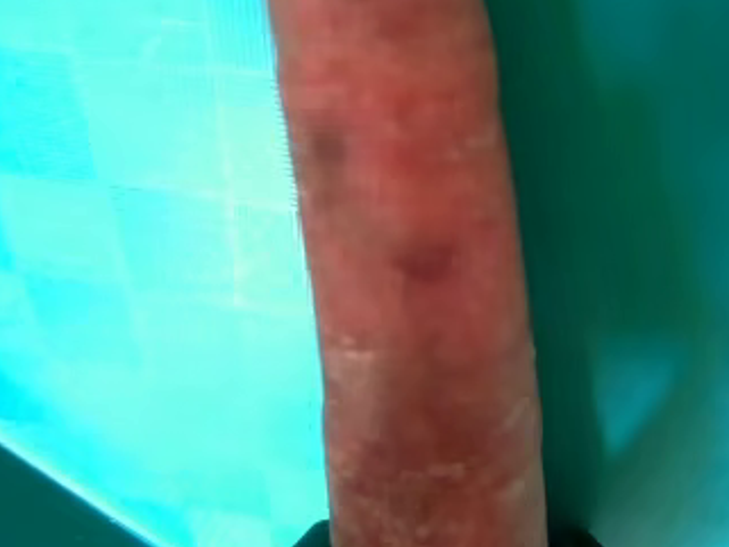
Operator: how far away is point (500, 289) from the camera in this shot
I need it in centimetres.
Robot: ~6.6 cm.
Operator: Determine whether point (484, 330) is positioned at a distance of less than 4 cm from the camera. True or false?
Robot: False.
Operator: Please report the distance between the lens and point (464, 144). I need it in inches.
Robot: ~2.4 in.
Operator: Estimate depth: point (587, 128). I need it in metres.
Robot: ~0.063 m.
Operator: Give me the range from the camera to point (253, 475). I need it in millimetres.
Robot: ~99 mm.
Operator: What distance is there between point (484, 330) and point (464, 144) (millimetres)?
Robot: ~17 mm.
